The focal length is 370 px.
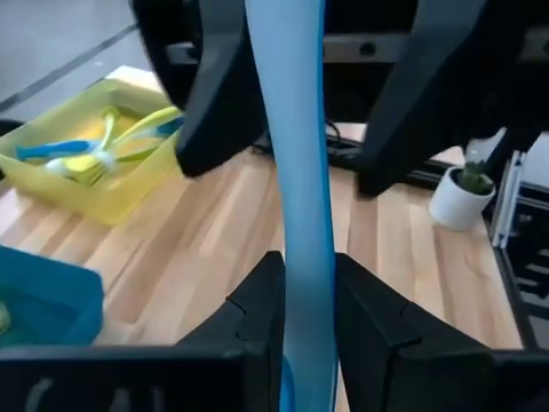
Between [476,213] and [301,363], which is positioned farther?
[476,213]

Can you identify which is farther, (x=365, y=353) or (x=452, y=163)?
(x=452, y=163)

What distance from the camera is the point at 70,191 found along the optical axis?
465 millimetres

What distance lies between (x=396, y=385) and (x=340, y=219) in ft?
1.688

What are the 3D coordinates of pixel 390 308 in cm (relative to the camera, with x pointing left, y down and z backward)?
(-2.3, 2.0, -7.2)

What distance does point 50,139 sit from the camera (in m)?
0.558

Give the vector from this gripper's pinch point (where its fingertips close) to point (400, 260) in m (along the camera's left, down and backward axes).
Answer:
(-0.168, 0.057, -0.413)

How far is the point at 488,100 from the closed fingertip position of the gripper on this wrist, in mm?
85

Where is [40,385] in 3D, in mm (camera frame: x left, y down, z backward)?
(22, 17, -34)

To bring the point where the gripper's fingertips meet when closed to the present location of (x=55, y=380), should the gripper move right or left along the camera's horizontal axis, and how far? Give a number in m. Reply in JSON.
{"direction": "left", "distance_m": 0.032}

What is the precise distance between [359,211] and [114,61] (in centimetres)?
277.1

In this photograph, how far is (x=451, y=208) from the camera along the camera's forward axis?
570 millimetres

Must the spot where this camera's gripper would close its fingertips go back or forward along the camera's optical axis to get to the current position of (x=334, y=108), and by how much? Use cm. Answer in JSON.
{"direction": "forward", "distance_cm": 5.2}

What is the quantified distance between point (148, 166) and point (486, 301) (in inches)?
19.48

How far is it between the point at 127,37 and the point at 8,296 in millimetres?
3271

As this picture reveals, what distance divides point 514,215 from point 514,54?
0.565 m

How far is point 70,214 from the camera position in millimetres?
498

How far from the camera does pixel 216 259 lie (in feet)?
1.571

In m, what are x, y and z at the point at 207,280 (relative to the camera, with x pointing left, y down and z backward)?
(0.081, 0.092, -0.453)

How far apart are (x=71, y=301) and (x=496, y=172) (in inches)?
24.91

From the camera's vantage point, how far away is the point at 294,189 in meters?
0.089

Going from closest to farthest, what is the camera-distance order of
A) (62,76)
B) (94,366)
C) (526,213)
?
(94,366), (526,213), (62,76)

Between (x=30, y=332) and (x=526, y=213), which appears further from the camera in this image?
(x=526, y=213)

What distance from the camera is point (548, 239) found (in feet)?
2.155

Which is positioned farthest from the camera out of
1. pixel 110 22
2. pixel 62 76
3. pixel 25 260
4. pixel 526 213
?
pixel 110 22

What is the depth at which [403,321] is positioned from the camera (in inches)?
2.63

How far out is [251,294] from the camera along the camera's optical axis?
7.8 cm
